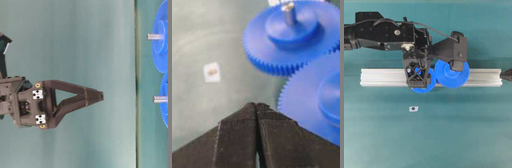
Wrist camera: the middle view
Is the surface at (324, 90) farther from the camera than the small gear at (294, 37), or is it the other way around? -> the small gear at (294, 37)
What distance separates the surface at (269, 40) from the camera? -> 0.428 m
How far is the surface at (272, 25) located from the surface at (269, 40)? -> 0.014 m
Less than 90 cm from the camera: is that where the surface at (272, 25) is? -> yes
